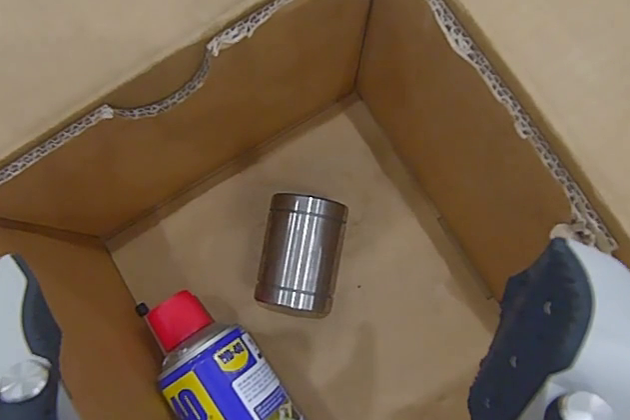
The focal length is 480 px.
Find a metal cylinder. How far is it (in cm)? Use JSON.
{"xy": [307, 228], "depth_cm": 28.4}
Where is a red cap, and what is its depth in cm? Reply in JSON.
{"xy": [178, 316], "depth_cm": 29.7}
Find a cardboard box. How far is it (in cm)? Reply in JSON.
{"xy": [133, 0], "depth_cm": 19.9}
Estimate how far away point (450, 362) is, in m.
0.323
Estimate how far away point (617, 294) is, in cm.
8.0
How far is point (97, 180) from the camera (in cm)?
25.9
